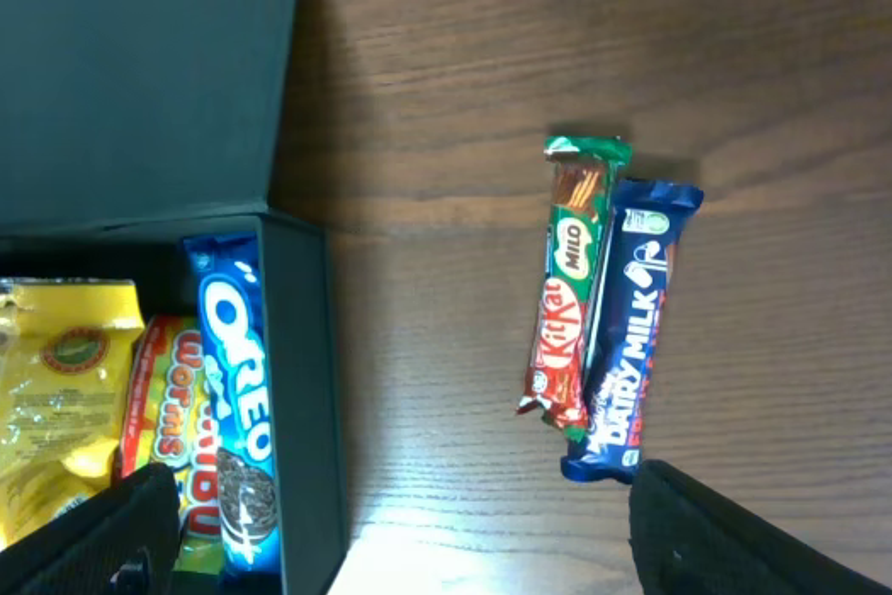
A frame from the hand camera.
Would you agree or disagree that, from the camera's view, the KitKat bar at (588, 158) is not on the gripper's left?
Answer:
Agree.
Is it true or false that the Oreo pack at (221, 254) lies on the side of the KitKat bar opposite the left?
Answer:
False.
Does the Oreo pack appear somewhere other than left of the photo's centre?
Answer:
No.
